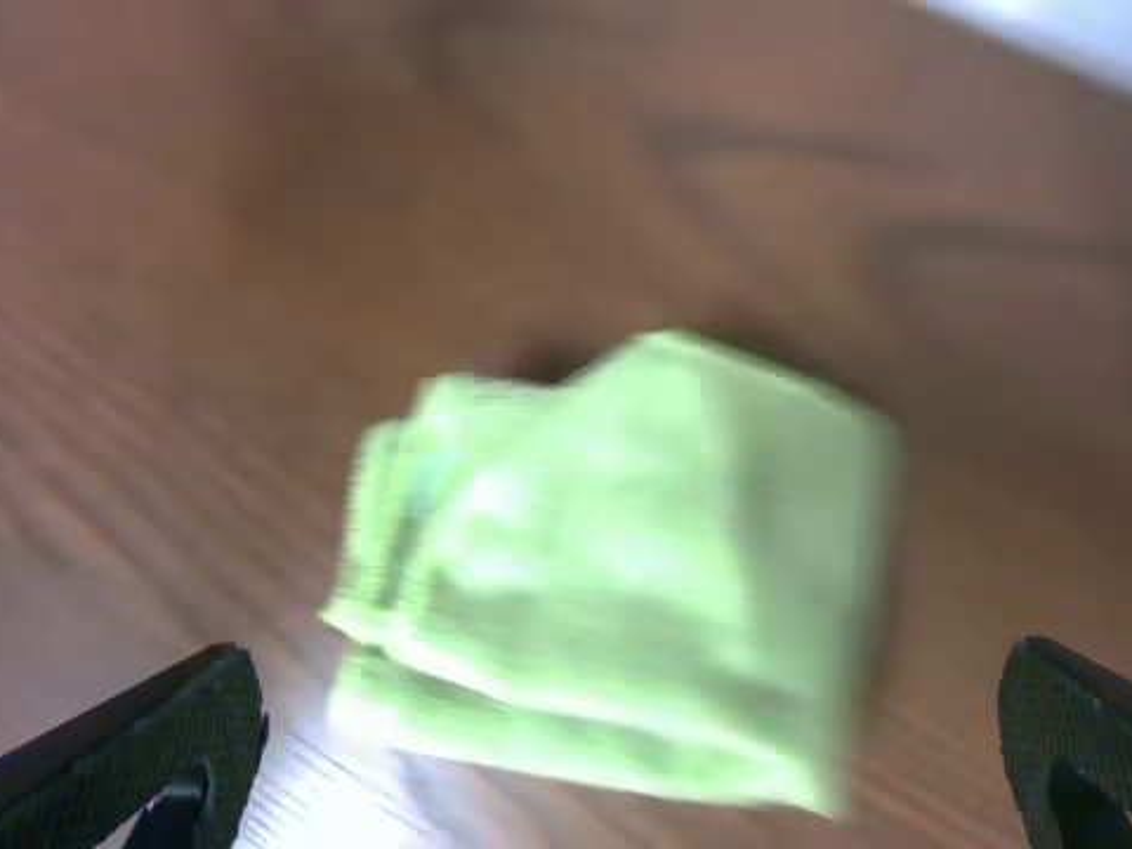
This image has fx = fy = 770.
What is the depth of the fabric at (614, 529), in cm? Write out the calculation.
Physical size ~ 13.5 cm
Edges: (569, 780), (650, 337)
Apparent size = sqrt((650 - 569)**2 + (780 - 337)**2) = 450 px
Depth = focal length * physical size / apparent size = 770 * 13.5 / 450 = 23.1 cm
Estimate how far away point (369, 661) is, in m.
0.240
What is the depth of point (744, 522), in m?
0.213
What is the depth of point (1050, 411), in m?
0.267
